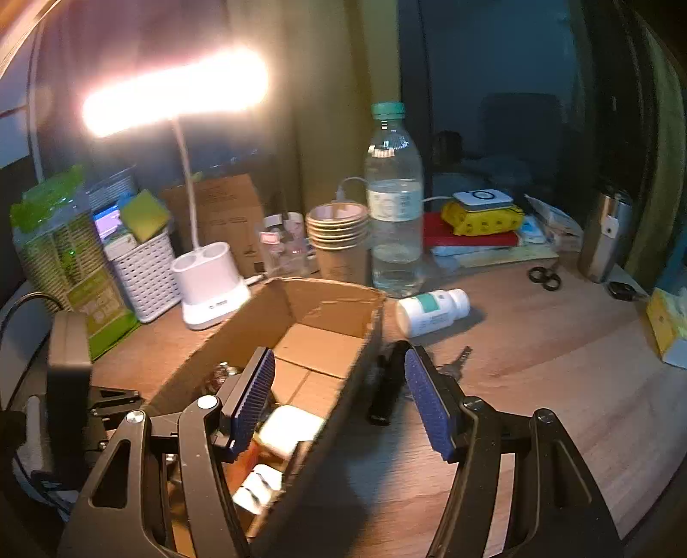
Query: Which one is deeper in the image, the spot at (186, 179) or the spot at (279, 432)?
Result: The spot at (186, 179).
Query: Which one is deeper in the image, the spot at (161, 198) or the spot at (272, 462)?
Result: The spot at (161, 198).
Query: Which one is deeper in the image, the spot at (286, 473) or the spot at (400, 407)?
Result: The spot at (400, 407).
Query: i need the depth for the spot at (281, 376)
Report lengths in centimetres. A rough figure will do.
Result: 25 centimeters.
